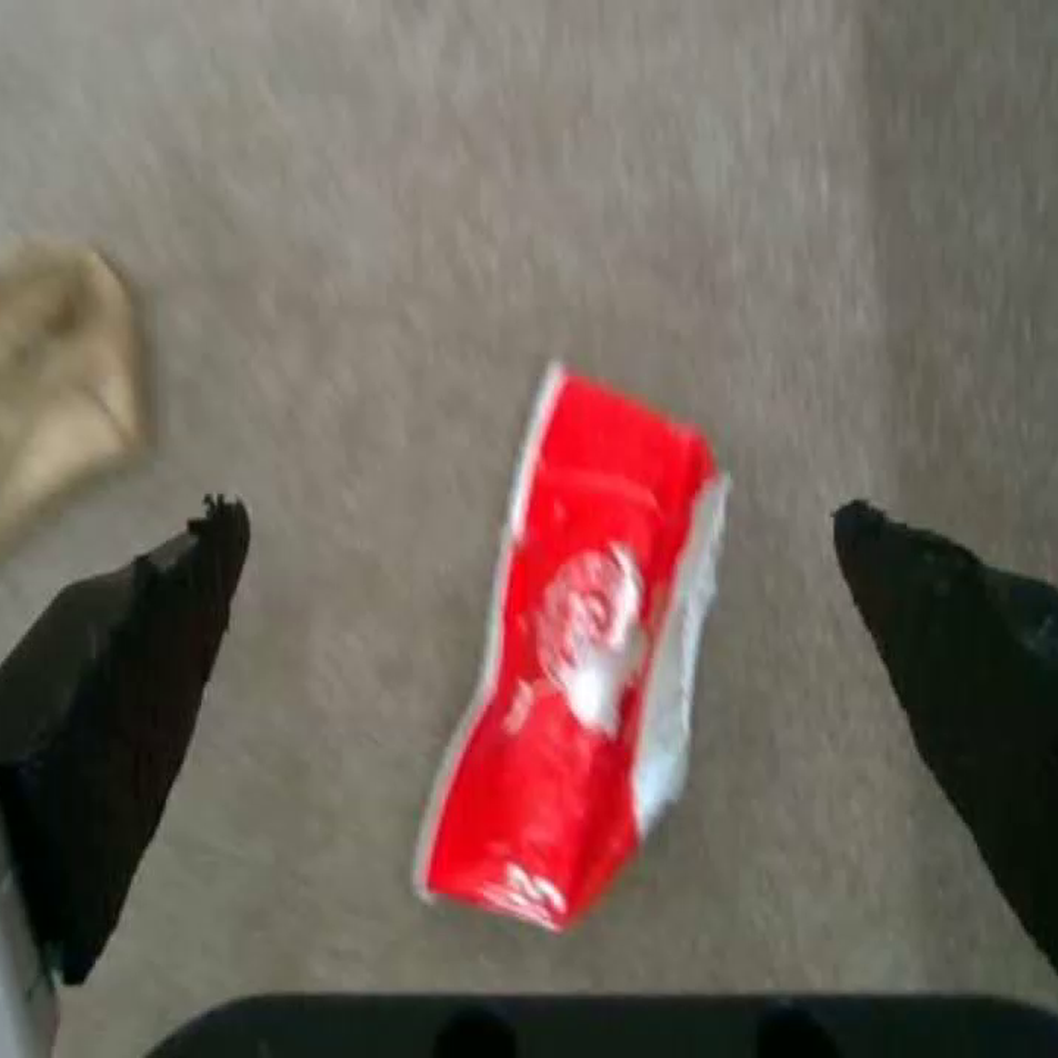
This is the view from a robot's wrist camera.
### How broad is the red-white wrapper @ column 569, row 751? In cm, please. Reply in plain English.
The red-white wrapper @ column 569, row 751 measures 7.2 centimetres across.

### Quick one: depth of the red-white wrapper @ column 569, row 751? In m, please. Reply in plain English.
The red-white wrapper @ column 569, row 751 is at a depth of 0.239 metres.

